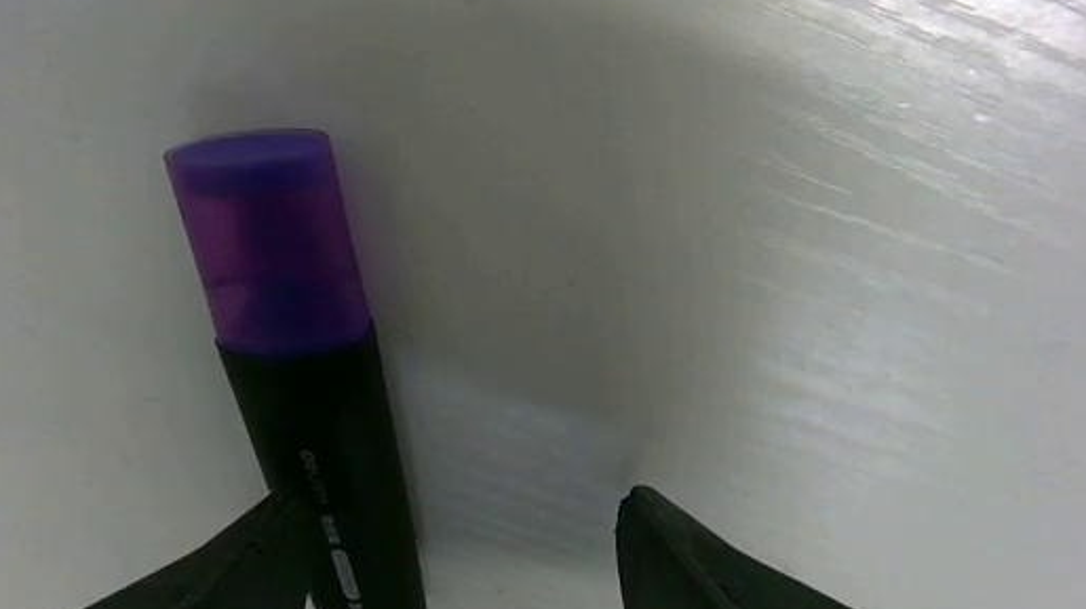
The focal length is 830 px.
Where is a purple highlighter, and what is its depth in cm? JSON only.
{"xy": [260, 197], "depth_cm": 12.0}
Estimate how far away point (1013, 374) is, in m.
0.130
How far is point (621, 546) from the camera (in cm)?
14.7
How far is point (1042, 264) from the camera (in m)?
0.120
